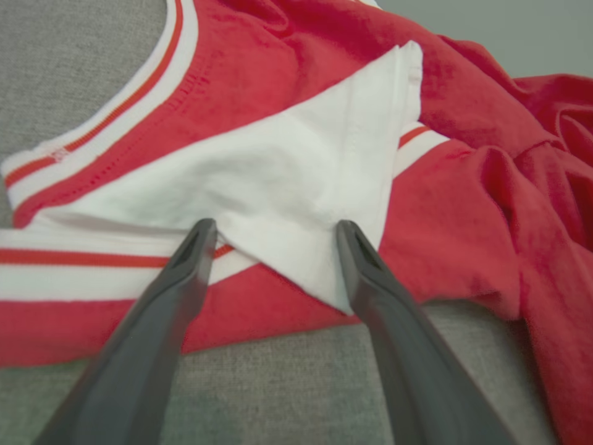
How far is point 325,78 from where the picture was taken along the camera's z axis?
147 millimetres

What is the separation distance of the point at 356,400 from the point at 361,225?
55 millimetres

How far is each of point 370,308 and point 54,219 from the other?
8.8 cm

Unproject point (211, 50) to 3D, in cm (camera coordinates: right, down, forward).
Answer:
(-4.1, -8.4, 13.9)

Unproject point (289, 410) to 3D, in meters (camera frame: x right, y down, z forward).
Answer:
(-0.002, 0.051, 0.082)

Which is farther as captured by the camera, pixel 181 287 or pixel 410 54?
pixel 410 54

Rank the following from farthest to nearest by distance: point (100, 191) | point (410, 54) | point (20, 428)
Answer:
point (410, 54), point (100, 191), point (20, 428)

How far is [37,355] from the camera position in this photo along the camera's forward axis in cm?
6.5

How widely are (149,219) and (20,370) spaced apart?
0.155ft

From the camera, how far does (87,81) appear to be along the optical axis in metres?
0.107

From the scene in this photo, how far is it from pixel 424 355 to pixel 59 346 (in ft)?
0.275

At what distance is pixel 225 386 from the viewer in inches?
3.09

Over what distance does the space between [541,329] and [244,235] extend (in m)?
0.110

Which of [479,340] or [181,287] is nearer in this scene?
[181,287]

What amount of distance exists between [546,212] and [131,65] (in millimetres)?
179

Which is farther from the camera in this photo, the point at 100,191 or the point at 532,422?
the point at 532,422

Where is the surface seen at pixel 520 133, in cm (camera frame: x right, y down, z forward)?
(9.8, -3.9, 13.7)

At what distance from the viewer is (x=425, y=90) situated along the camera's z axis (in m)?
0.146

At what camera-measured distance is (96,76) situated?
11.0cm

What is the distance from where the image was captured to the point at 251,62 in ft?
0.479

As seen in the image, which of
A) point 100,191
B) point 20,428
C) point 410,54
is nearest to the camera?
point 20,428

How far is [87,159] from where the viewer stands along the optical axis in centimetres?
8.7

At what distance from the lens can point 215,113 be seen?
120 mm
